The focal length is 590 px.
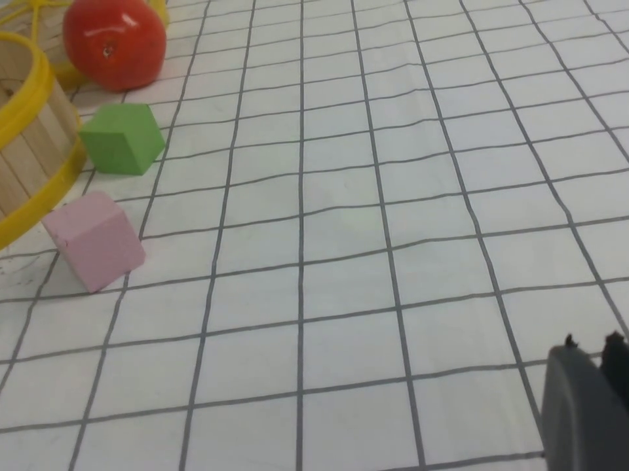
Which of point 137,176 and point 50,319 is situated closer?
point 50,319

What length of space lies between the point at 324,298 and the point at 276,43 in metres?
0.30

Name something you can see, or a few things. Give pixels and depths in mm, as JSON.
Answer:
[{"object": "pink cube", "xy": [96, 239], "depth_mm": 314}]

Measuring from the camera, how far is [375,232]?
1.058 ft

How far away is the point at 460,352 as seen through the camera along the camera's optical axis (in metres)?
0.26

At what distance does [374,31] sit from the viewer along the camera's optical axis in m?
0.50

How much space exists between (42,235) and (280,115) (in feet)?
0.57

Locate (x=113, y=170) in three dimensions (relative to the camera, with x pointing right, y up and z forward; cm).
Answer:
(-13.4, 4.3, 40.9)

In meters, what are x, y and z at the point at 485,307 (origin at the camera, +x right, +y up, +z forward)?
(0.079, -0.034, 0.271)

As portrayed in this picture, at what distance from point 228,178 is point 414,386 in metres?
0.20

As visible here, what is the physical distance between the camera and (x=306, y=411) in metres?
0.25

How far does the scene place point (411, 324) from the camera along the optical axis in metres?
0.27

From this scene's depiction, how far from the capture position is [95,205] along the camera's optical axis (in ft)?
1.06

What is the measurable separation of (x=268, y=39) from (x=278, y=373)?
352 mm

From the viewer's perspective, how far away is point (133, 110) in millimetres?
401

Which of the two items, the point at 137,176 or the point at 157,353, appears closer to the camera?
the point at 157,353

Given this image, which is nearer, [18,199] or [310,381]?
[310,381]

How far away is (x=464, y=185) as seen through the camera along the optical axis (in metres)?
0.34
